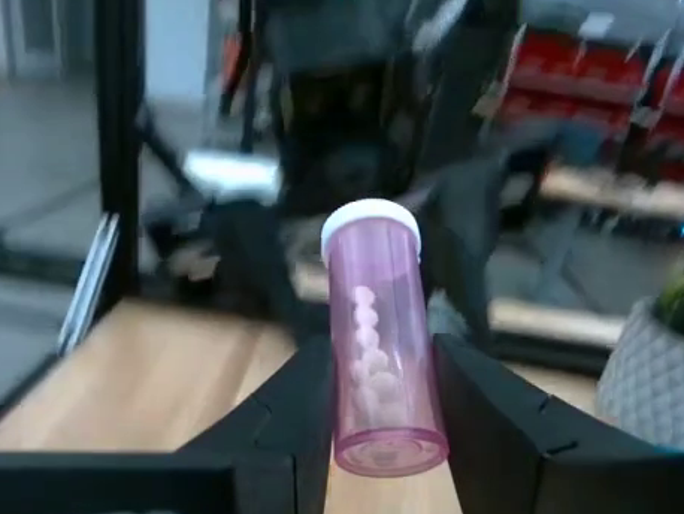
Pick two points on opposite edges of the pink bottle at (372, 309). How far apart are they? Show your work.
Real span ~ 6.5 cm
Edges: (358, 201), (394, 477)
Span in pixels = sqrt((394 - 358)**2 + (477 - 201)**2) = 278 px
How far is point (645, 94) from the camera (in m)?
3.75
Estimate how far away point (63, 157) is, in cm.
367.6
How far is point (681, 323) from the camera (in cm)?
47.3
